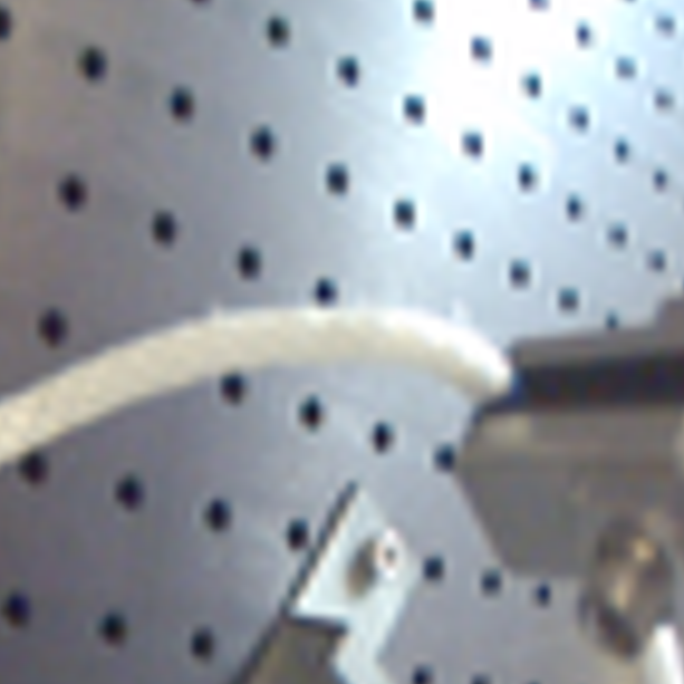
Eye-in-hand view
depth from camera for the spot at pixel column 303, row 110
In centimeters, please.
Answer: 26.8
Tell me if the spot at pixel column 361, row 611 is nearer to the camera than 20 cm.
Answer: No
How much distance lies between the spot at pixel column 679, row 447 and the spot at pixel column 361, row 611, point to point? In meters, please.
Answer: 0.173
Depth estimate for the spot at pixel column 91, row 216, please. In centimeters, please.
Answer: 22.9
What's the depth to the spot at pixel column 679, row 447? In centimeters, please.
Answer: 10.4
